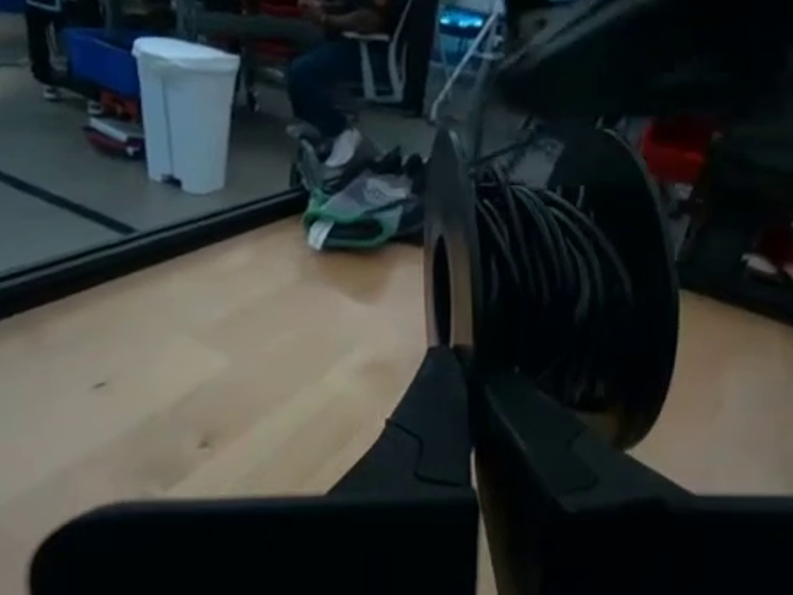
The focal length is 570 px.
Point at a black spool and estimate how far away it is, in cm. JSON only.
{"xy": [551, 293], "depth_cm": 11.2}
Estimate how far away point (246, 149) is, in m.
3.454
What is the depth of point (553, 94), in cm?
15.0
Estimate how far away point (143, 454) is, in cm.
25.7
